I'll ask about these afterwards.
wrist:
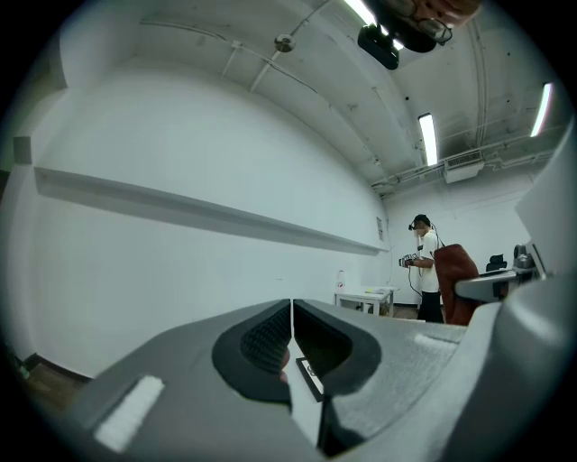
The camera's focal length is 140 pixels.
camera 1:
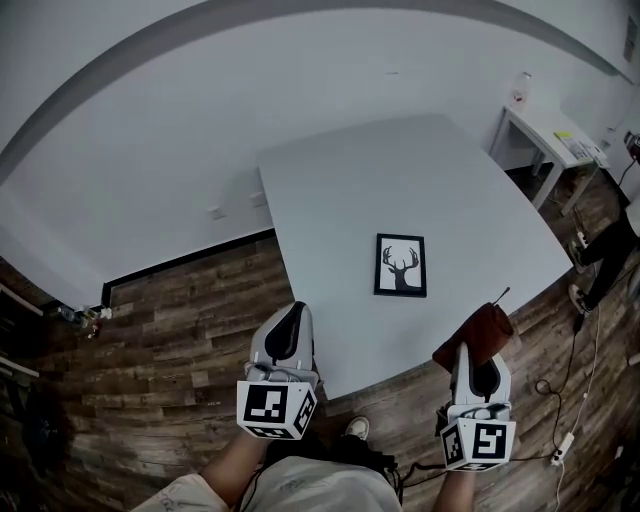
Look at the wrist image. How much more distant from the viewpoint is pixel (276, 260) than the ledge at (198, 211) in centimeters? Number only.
32.5
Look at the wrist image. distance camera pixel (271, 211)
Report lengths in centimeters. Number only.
105.3
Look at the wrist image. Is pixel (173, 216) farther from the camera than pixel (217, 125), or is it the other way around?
pixel (217, 125)
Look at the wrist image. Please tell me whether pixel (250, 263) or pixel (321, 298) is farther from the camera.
pixel (321, 298)
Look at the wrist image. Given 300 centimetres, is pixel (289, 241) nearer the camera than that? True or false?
True.
